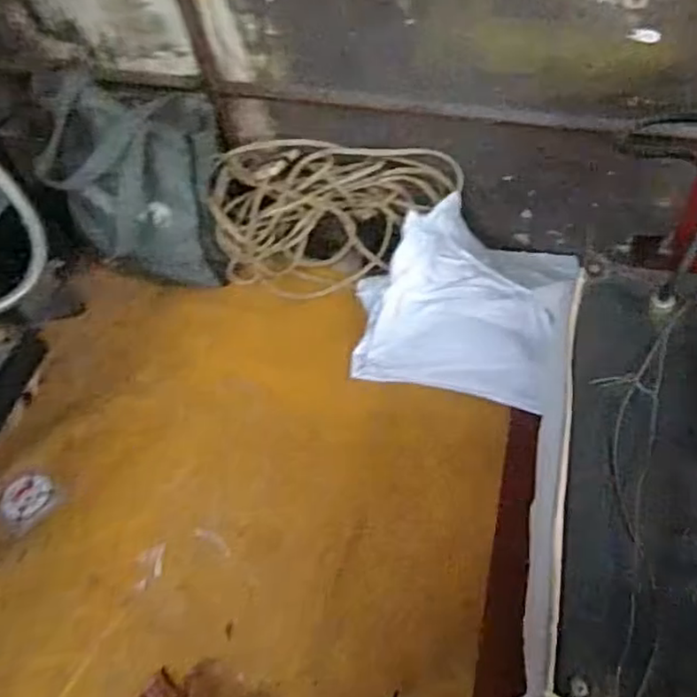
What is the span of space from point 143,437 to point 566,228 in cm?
66.4

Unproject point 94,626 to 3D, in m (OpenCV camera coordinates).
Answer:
(-0.262, 0.296, 0.778)

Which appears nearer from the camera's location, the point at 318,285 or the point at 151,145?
the point at 151,145

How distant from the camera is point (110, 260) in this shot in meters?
1.044

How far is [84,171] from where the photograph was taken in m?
0.815

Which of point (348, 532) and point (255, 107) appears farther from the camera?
point (255, 107)

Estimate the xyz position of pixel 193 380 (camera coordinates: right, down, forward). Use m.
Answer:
(-0.202, 0.039, 0.947)

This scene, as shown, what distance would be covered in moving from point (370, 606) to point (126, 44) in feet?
2.579

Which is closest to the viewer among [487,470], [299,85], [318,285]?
[487,470]

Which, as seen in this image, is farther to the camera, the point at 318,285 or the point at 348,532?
the point at 318,285

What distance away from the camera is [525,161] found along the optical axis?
2.955ft

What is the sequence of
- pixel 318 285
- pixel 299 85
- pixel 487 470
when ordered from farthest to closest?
pixel 318 285 > pixel 299 85 > pixel 487 470

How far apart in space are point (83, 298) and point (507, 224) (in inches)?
25.27

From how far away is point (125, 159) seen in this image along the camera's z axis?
32.67 inches

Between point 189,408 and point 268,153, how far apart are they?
1.235 ft

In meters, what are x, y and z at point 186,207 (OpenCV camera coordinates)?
(-0.204, -0.192, 0.894)

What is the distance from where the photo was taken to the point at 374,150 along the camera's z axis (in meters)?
0.929

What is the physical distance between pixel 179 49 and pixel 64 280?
1.209 ft

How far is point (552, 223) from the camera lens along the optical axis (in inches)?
37.26

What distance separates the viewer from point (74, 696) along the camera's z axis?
2.432 feet

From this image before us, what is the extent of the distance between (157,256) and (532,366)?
0.548 m

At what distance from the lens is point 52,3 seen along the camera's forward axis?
34.52 inches

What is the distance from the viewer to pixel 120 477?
0.870 metres
